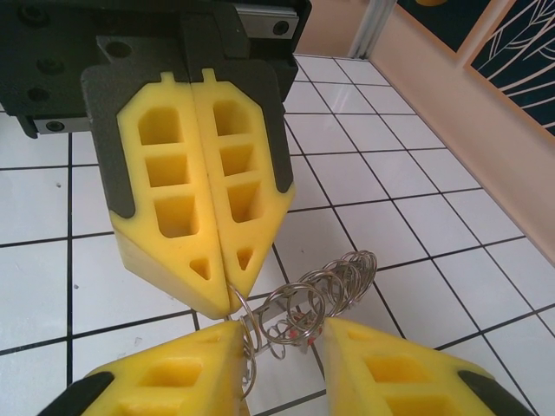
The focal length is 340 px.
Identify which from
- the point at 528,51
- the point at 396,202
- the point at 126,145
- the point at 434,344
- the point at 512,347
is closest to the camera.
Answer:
the point at 126,145

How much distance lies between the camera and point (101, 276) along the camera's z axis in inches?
12.30

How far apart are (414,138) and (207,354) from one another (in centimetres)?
62.7

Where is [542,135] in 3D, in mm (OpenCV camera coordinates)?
(404, -116, 517)

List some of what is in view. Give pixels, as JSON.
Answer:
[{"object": "keyring", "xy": [251, 316]}]

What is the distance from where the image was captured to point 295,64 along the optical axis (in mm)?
138

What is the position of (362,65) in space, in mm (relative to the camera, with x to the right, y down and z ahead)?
(192, -328, 764)

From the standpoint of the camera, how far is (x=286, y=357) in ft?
1.014

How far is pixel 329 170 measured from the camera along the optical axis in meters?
0.496

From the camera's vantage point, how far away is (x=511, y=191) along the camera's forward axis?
1.856 feet

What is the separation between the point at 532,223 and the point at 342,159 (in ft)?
1.059

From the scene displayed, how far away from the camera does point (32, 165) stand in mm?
370

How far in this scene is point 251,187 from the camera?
0.320 feet

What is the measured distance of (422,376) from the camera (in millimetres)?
65

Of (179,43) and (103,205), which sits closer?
(179,43)

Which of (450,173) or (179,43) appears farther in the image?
(450,173)

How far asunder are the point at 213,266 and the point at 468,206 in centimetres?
53.6

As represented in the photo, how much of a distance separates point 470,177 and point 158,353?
2.053 ft
